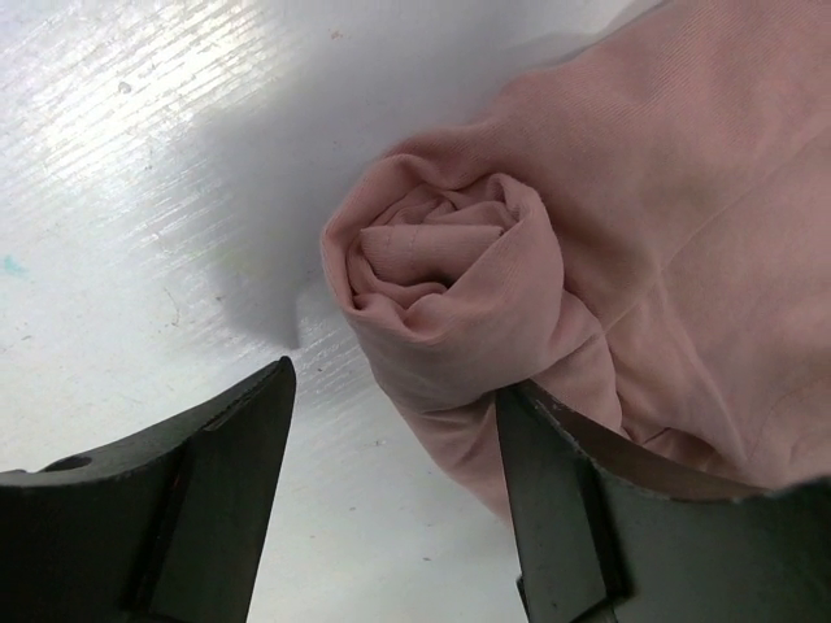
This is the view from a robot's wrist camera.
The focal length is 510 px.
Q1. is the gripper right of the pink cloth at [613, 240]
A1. No

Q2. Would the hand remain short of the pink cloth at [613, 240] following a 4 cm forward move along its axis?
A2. No

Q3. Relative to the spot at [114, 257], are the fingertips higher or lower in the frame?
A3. Lower

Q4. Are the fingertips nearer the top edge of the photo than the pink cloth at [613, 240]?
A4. No

